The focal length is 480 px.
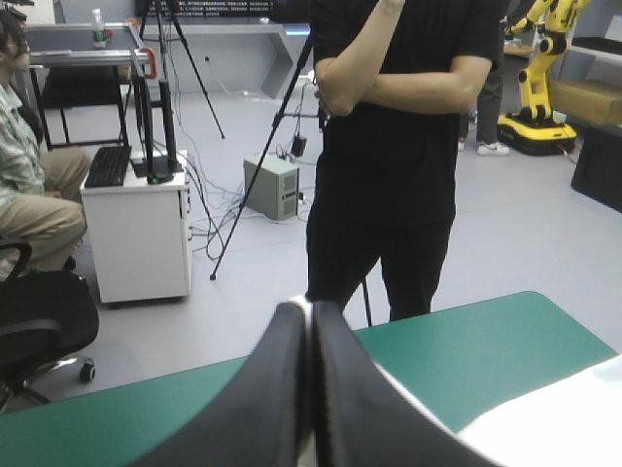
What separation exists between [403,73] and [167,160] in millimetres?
1326

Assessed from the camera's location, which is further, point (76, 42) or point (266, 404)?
point (76, 42)

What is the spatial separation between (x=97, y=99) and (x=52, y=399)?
1552 mm

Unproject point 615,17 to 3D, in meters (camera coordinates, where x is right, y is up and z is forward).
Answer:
(2.806, 1.747, 4.416)

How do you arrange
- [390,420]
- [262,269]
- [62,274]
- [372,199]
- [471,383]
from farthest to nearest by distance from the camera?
[262,269], [62,274], [372,199], [471,383], [390,420]

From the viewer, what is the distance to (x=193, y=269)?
2481mm

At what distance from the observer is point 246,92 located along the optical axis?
515.6 centimetres

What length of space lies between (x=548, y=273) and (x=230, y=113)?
3234 mm

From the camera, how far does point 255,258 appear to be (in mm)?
2589

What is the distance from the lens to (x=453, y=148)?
122.4 centimetres

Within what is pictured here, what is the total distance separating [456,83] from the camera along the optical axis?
1032 mm

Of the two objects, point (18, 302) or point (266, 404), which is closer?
point (266, 404)

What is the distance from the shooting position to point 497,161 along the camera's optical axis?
12.680ft

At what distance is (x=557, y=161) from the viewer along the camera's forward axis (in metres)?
3.883

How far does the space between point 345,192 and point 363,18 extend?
426 mm

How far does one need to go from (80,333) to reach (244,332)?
744mm

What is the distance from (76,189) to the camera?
2151 mm

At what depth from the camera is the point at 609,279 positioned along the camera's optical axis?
2439 mm

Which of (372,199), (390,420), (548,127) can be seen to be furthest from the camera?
(548,127)

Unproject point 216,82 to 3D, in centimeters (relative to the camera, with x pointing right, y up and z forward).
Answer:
(-94.2, 131.8, 498.1)

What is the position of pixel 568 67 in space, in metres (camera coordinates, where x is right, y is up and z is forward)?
(2.499, 1.364, 4.660)

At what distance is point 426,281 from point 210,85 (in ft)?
13.411
